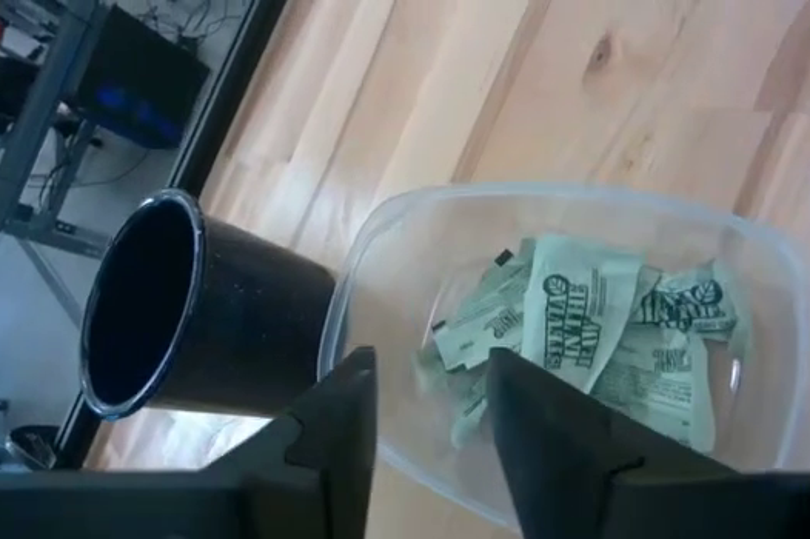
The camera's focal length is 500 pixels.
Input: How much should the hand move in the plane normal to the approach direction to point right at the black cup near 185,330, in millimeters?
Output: Shift 84mm left and 23mm down.
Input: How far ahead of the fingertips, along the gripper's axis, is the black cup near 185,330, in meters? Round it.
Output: Something like 0.07m.
